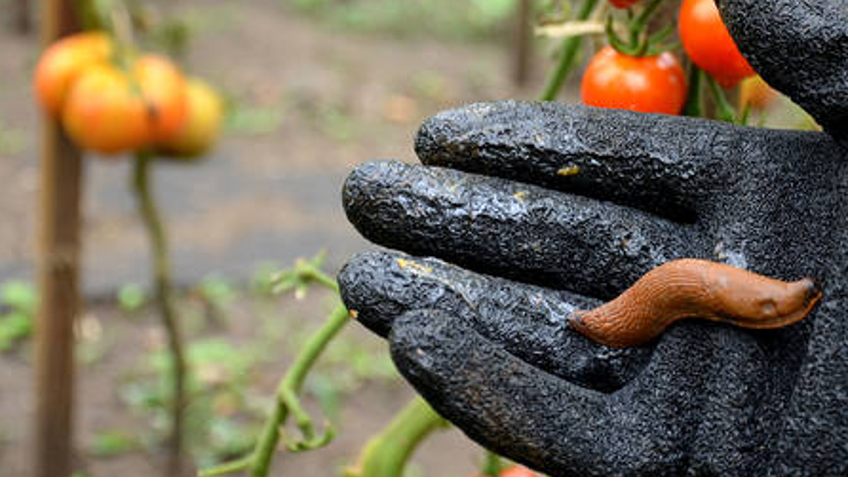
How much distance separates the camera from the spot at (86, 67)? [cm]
roughly 95.7 centimeters

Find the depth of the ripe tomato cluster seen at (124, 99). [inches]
roughly 37.7 inches

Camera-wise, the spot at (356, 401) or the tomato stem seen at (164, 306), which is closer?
the tomato stem seen at (164, 306)

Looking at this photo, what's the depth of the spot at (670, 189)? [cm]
roughly 56.0 centimeters

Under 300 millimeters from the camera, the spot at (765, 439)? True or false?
false

